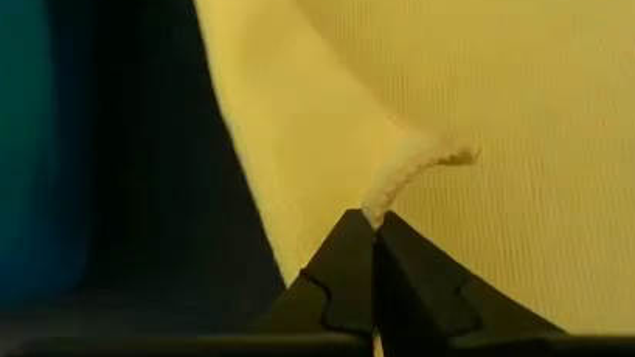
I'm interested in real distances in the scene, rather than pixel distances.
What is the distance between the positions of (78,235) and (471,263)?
18.6cm

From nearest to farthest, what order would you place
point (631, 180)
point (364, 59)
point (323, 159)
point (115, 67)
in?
point (323, 159) < point (631, 180) < point (364, 59) < point (115, 67)

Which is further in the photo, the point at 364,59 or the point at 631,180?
the point at 364,59

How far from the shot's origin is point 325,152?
0.141 m

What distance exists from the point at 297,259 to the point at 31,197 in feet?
0.513

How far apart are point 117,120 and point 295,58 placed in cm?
14.9

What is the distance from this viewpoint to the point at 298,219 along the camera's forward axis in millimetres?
134

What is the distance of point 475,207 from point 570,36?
72mm

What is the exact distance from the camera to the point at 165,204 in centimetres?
24.4

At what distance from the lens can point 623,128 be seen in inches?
6.64

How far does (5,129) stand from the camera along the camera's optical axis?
219 millimetres

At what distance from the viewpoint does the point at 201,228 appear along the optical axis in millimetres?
232

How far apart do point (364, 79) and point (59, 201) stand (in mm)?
155

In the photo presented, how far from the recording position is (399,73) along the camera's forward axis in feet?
0.677

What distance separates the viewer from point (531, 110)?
182mm

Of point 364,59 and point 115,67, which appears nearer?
point 364,59

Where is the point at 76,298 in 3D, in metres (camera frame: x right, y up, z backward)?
(-0.119, -0.059, -0.254)

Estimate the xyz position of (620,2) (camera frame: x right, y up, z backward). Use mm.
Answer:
(110, 64, -176)

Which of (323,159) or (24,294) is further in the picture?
(24,294)

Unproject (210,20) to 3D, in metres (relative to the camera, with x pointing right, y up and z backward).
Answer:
(-0.037, 0.055, -0.172)

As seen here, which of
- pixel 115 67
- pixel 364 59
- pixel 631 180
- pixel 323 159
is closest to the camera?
pixel 323 159

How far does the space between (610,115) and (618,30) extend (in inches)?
1.27

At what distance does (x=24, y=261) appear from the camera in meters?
0.218
